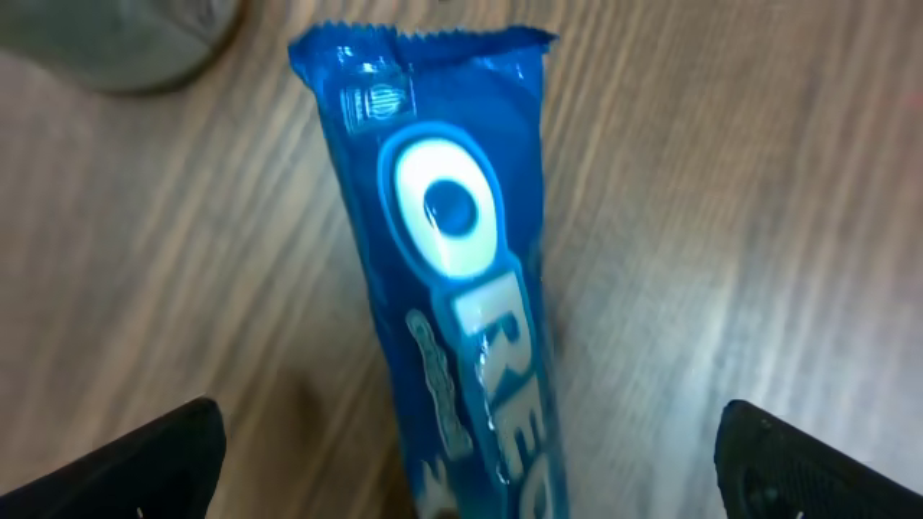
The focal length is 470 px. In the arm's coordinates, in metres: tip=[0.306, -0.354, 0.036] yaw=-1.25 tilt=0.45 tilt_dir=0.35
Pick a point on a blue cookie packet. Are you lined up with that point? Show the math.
Blue cookie packet: at (430, 95)
Going straight down, the gripper lands at: (460, 374)
Offset right in the image ≈ -0.007 m
Offset up in the image ≈ 0.068 m
Image right, in the arm's axes = (cos(yaw), sin(yaw)) = (cos(-1.25), sin(-1.25)) = (0.315, -0.949)
Image up, in the arm's axes = (-sin(yaw), cos(yaw)) = (0.949, 0.315)
Move = offset right × image right + offset up × image up = -0.007 × (0.315, -0.949) + 0.068 × (0.949, 0.315) = (0.062, 0.028) m
Goal = tip + move = (0.306, -0.354) + (0.062, 0.028) = (0.368, -0.326) m
Length of the move = √(0.062² + 0.028²) = 0.068 m
Lined up (within 0.02 m)? 0.068 ≥ 0.02, so no
